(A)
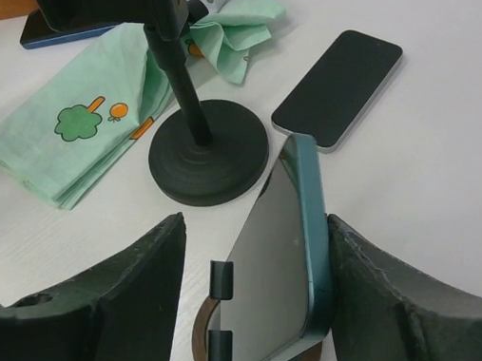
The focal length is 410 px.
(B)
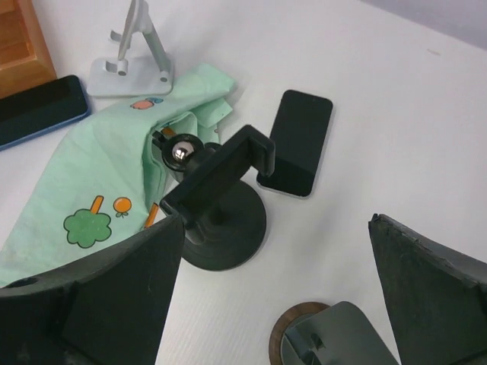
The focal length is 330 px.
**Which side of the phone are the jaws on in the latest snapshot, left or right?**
Right

